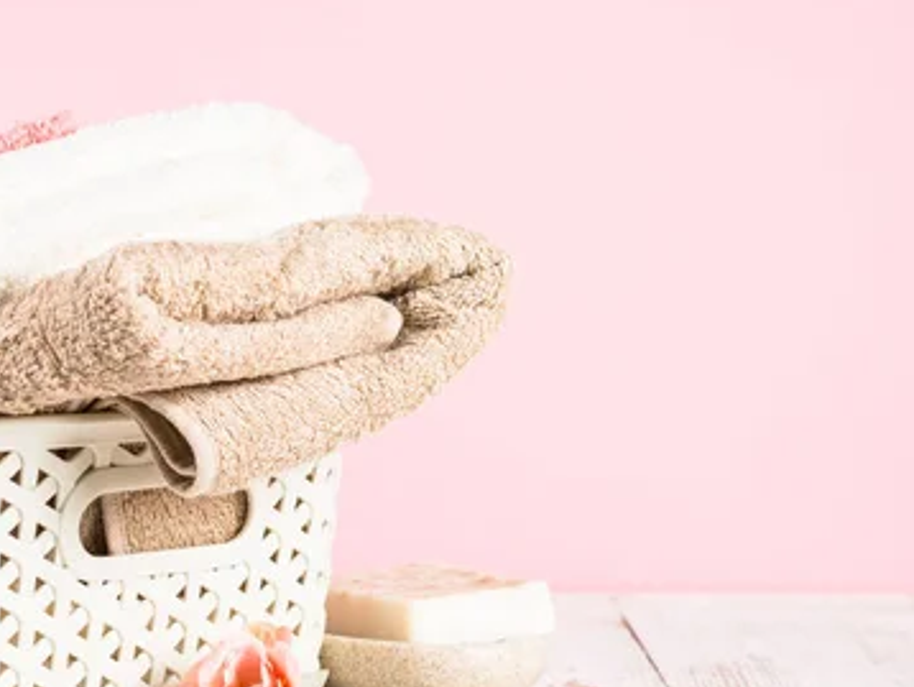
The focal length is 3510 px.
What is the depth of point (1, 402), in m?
1.186
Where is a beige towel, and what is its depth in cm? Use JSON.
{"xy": [233, 346], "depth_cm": 117.4}
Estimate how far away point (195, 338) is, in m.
1.159
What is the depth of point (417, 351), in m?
1.247
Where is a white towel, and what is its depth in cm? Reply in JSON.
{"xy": [57, 233], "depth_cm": 120.6}
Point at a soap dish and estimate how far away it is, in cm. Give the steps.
Pixel: (432, 670)
Edge pixels: (328, 670), (545, 665)
Apparent size = √((545 − 328)² + (670 − 665)²) = 217 px
True size ≈ 8.2 cm
Distance = focal length × true size ÷ apparent size = 3510 × 8.2 ÷ 217 = 132.6 cm
